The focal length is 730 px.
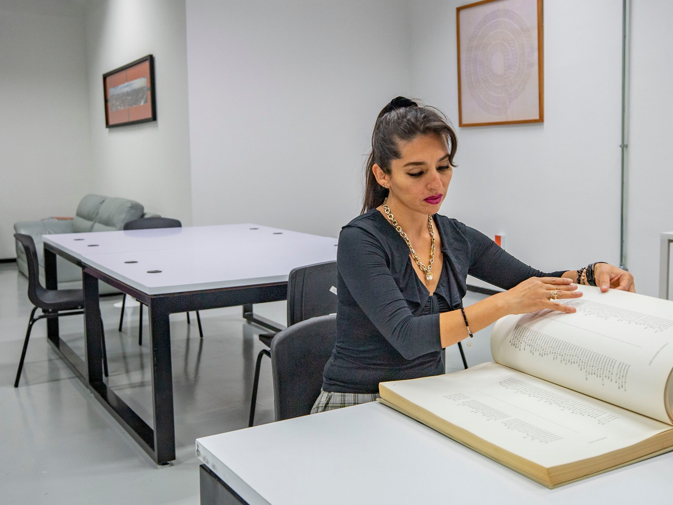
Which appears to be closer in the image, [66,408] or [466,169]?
[66,408]

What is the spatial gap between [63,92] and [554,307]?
26.1ft

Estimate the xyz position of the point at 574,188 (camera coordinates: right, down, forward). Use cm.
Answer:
(160, -43, 485)

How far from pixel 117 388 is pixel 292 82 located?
3.06 meters

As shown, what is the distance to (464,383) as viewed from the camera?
4.00 feet

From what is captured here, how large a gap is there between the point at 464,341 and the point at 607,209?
2228 millimetres

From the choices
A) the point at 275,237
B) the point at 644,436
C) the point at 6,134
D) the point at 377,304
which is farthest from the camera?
the point at 6,134

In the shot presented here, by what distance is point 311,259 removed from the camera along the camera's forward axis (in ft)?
10.3

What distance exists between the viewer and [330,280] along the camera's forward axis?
8.24ft

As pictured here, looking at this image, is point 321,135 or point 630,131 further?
point 321,135

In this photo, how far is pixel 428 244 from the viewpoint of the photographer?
159 centimetres

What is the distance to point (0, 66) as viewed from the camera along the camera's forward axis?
7822 mm

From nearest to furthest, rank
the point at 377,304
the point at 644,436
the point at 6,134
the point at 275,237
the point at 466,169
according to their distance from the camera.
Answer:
the point at 644,436, the point at 377,304, the point at 275,237, the point at 466,169, the point at 6,134

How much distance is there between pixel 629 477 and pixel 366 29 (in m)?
5.64

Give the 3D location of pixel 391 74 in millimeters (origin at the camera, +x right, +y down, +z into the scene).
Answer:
(480, -1555, 6268)

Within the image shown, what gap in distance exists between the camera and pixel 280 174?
5840 mm

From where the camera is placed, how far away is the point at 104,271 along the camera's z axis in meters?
2.97

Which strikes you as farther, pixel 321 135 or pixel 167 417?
pixel 321 135

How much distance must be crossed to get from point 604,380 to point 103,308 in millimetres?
4872

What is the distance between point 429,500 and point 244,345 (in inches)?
139

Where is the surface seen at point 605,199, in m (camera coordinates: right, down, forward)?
(1.73, -0.34, 4.65)

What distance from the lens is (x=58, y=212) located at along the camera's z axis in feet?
27.1

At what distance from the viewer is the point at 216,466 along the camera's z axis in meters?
1.00
